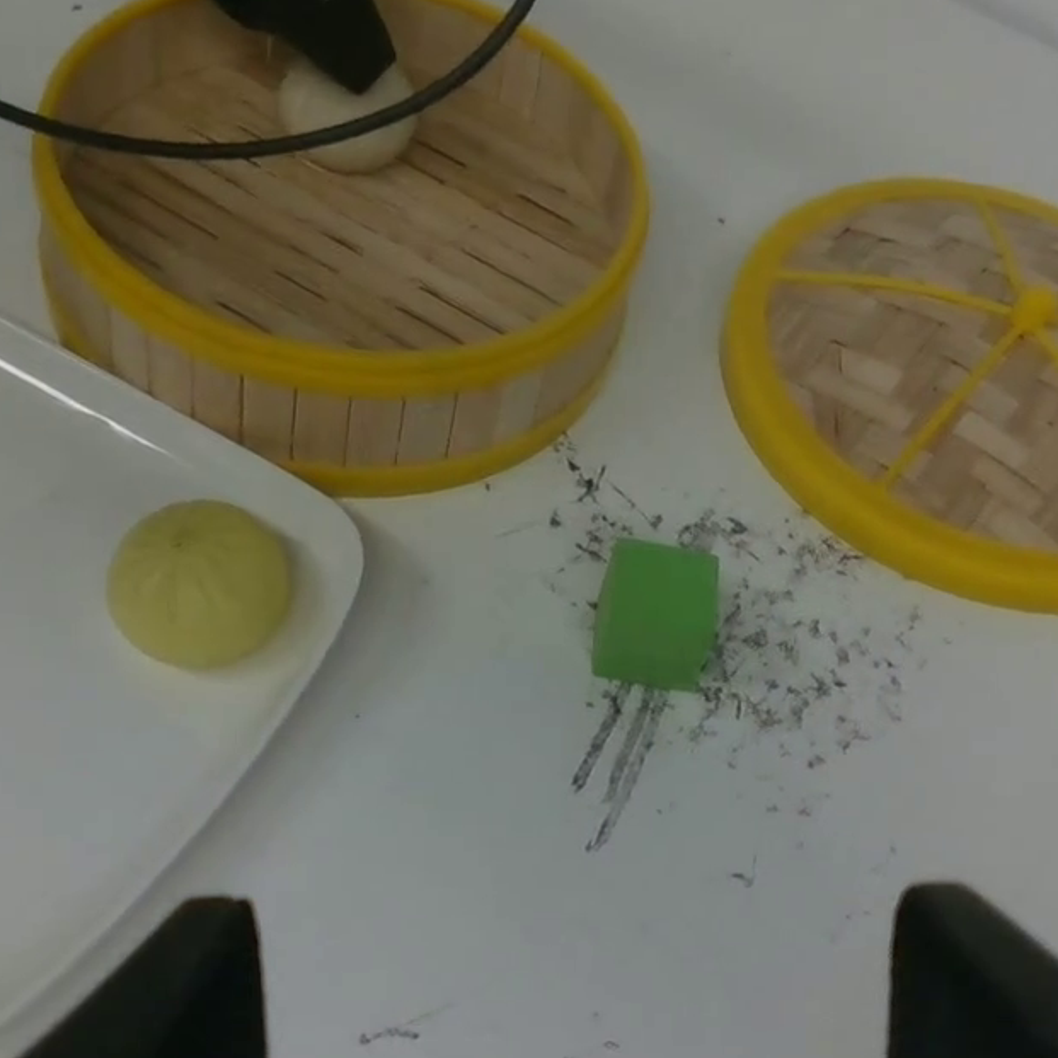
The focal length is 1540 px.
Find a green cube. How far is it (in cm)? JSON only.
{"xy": [656, 622], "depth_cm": 49.5}
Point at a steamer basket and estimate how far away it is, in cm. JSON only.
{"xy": [368, 319], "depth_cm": 56.4}
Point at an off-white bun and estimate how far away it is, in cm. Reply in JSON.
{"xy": [322, 106], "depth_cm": 59.1}
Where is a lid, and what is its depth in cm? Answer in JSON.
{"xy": [997, 401], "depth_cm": 57.8}
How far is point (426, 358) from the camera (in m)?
0.505
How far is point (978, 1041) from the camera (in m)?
0.097
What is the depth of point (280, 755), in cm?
48.2
